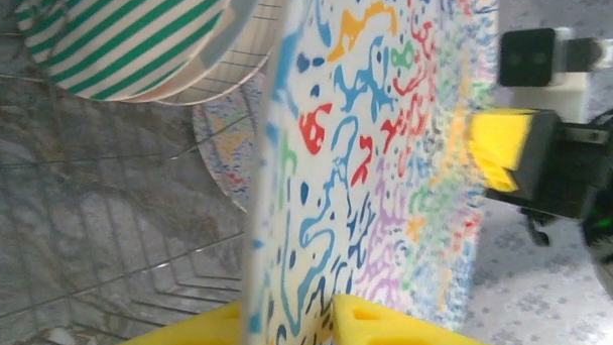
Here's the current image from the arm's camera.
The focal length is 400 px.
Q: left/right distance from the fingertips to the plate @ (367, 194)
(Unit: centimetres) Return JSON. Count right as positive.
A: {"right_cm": 1.9}
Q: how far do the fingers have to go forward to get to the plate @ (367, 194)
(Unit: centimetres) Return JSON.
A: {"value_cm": 3.2}
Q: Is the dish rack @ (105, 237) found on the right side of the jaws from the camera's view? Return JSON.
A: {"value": false}
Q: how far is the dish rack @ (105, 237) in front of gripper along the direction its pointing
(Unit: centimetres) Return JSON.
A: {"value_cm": 24.0}
